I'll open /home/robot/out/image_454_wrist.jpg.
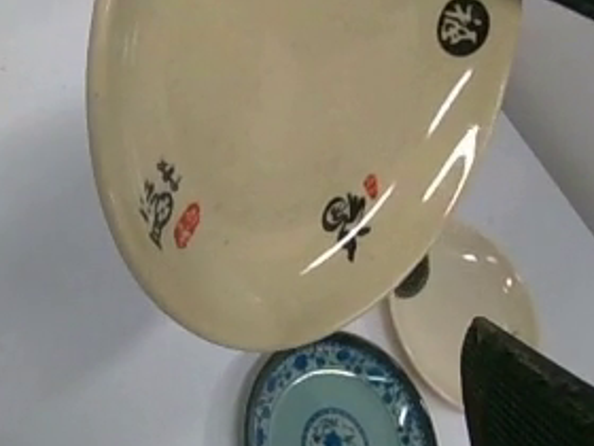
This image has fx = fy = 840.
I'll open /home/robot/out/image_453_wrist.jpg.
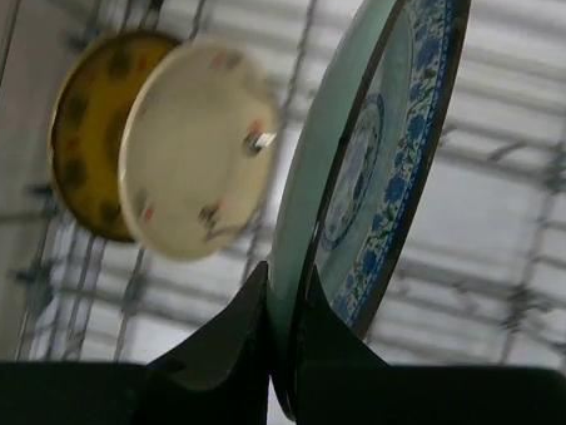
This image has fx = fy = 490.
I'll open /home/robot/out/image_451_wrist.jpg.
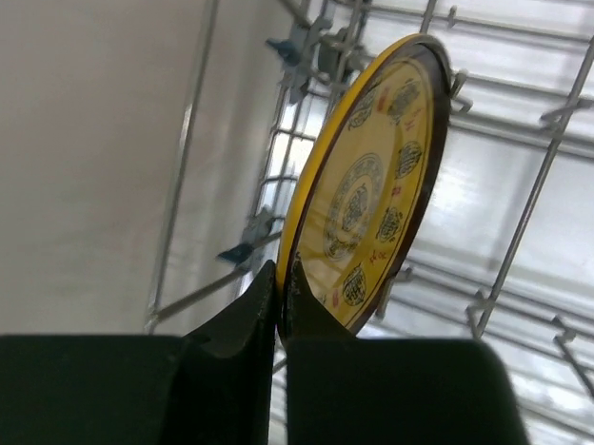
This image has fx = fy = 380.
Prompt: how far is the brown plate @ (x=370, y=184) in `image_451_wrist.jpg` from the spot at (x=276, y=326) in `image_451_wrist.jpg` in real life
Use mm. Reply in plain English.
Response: The spot at (x=276, y=326) in `image_451_wrist.jpg` and the brown plate @ (x=370, y=184) in `image_451_wrist.jpg` are 103 millimetres apart.

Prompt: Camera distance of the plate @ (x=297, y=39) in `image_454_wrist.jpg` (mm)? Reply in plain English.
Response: The camera is separated from the plate @ (x=297, y=39) in `image_454_wrist.jpg` by 216 millimetres.

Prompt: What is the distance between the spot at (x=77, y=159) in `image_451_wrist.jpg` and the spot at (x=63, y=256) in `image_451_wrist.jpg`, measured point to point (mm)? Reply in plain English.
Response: A string stretched from the spot at (x=77, y=159) in `image_451_wrist.jpg` to the spot at (x=63, y=256) in `image_451_wrist.jpg` would measure 53 millimetres.

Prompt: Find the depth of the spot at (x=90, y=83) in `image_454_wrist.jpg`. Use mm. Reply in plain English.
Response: The spot at (x=90, y=83) in `image_454_wrist.jpg` has a depth from the camera of 152 millimetres.

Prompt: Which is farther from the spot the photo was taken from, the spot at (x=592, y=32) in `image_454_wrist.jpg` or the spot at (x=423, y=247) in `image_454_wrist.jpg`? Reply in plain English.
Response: Ranking the spot at (x=592, y=32) in `image_454_wrist.jpg` and the spot at (x=423, y=247) in `image_454_wrist.jpg` by depth, the farther comes out as the spot at (x=592, y=32) in `image_454_wrist.jpg`.

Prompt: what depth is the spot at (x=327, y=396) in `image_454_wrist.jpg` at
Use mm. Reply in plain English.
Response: The distance between the lens and the spot at (x=327, y=396) in `image_454_wrist.jpg` is 537 millimetres.

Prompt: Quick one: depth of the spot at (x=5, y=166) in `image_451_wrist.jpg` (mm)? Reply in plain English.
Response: The distance between the camera and the spot at (x=5, y=166) in `image_451_wrist.jpg` comes out to 156 millimetres.

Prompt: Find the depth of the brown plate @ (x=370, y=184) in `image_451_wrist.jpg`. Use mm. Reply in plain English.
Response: Relative to the camera, the brown plate @ (x=370, y=184) in `image_451_wrist.jpg` sits at a depth of 189 millimetres.

